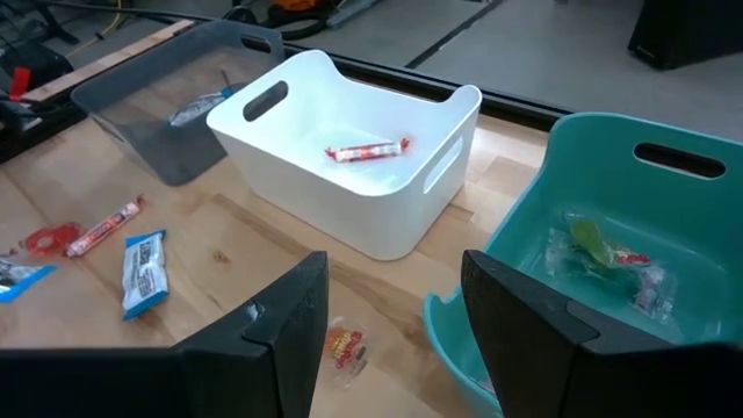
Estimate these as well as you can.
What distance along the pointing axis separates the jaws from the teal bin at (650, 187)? 14.5 centimeters
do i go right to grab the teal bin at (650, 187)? yes
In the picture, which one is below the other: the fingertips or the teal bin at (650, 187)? the fingertips
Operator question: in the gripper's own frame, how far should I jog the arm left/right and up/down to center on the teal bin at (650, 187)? 17.8 centimeters right, 2.0 centimeters down
